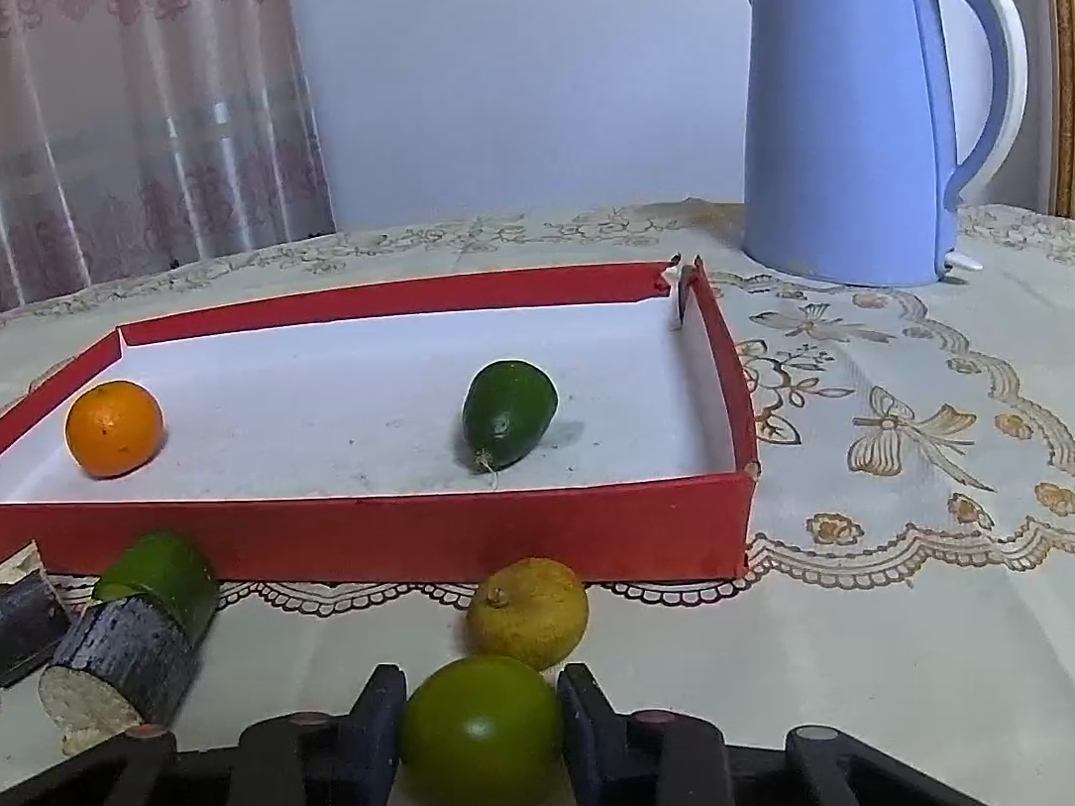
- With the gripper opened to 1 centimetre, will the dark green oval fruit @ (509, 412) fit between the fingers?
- Nope
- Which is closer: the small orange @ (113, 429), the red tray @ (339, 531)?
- The red tray
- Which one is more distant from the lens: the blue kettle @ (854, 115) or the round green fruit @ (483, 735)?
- The blue kettle
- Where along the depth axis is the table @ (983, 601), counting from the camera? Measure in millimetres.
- 175 millimetres
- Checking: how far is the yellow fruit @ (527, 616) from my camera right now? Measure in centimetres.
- 17.1 centimetres
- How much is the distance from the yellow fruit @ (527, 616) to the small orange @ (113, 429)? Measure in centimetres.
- 20.2 centimetres
